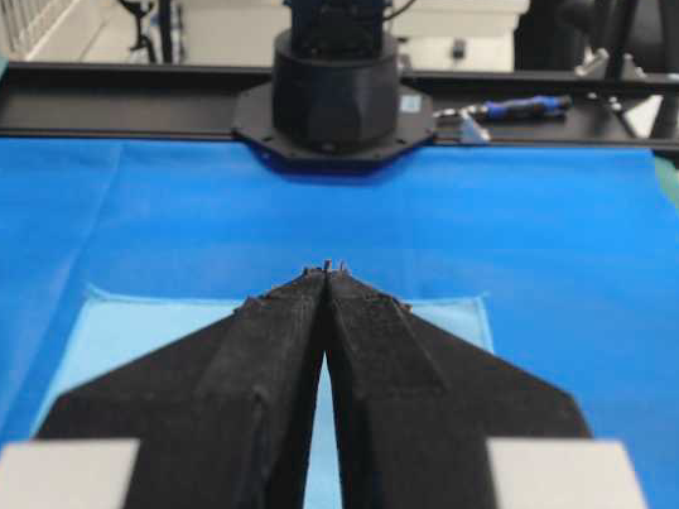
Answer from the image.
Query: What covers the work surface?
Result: A bright blue cloth or sheet
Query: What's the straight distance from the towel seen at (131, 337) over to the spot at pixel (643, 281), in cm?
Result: 38.3 cm
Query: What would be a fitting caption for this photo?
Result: A robot's dark gripper points over a light blue cloth on a workbench.
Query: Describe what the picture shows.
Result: A dark gripper reaches over a pale blue cloth lying on a brighter blue covering, with a black robot base and a blue-handled tool on a dark rail behind.
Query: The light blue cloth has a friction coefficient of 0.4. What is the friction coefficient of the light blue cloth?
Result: 0.4
